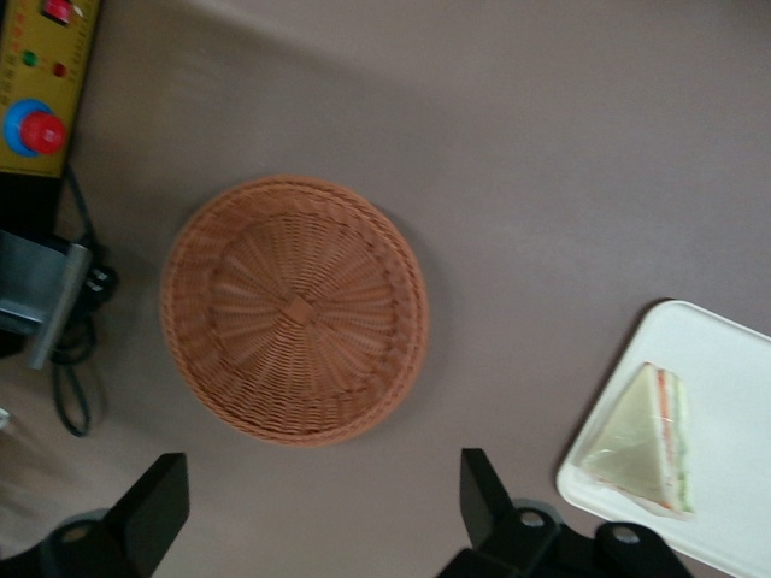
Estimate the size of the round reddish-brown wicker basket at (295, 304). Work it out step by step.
Real span ≈ 29.4 cm
Edges: (295, 176), (295, 444)
Span in the image = 444 − 176 = 268 px
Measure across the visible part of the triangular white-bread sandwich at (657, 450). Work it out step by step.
Real span ≈ 12.3 cm
Edges: (630, 496), (686, 404)
Span in the image = √((686 − 630)² + (496 − 404)²) = 108 px
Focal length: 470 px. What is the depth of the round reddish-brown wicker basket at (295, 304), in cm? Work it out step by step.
Distance from the camera = focal length × real span ÷ span in the image = 470 × 29.4 ÷ 268 = 51.6 cm
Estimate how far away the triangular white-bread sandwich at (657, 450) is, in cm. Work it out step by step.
Distance from the camera = focal length × real span ÷ span in the image = 470 × 12.3 ÷ 108 = 53.5 cm
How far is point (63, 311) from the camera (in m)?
0.50
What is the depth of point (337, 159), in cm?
51.7
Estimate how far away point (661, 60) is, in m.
0.47
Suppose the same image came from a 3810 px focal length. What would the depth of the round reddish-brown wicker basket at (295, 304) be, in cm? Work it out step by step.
Distance from the camera = focal length × real span ÷ span in the image = 3810 × 29.4 ÷ 268 = 418.0 cm
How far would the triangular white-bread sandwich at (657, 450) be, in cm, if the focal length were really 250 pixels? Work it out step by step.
Distance from the camera = focal length × real span ÷ span in the image = 250 × 12.3 ÷ 108 = 28.5 cm
